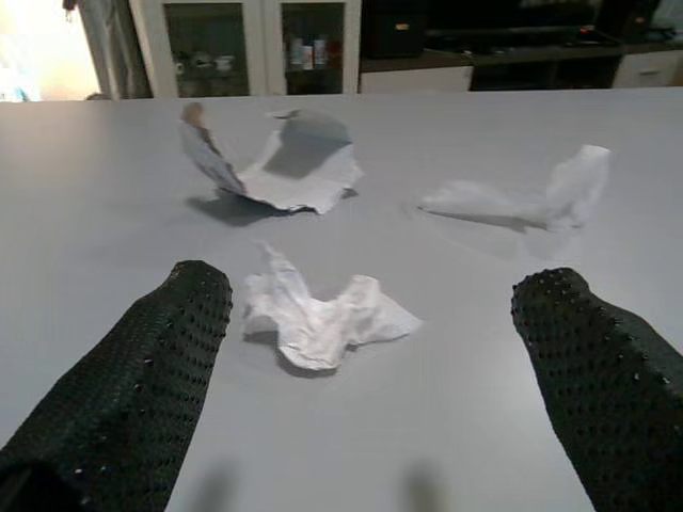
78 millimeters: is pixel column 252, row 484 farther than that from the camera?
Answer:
Yes.
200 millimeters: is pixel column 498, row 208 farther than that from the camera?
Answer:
Yes.
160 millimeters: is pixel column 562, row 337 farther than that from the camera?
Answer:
No.
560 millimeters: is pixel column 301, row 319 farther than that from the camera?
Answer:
No.
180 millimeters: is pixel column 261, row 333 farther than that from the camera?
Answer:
Yes.
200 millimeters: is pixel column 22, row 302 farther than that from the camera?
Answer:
Yes.
